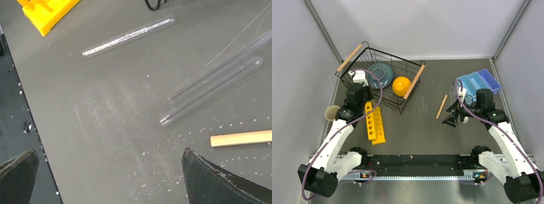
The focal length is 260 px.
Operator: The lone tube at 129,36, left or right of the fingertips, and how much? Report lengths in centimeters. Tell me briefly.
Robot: Looks like 2.5 centimetres right.
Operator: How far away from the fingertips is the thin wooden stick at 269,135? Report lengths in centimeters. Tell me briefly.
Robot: 21.9 centimetres, roughly.
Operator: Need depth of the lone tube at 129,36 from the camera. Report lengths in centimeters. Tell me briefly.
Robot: Looks like 39.4 centimetres.
